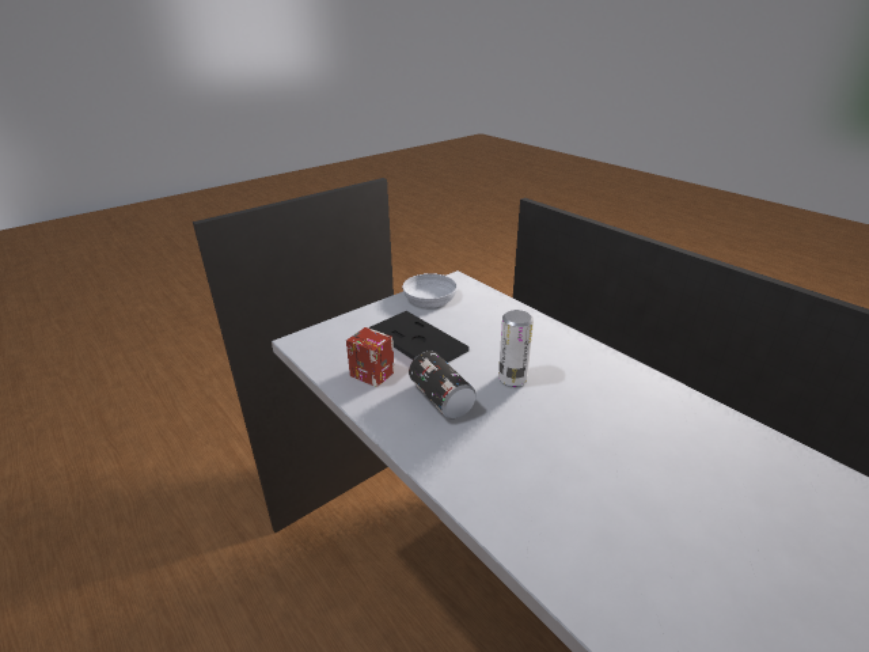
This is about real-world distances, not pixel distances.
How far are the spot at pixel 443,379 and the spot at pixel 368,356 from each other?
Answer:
Approx. 0.146 m.
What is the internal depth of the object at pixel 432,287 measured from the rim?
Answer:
Approx. 0.030 m.
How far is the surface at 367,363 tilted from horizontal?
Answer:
Approx. 90°.
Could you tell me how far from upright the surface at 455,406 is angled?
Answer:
Approx. 0°.
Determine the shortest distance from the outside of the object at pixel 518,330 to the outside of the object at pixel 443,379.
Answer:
Approx. 0.081 m.
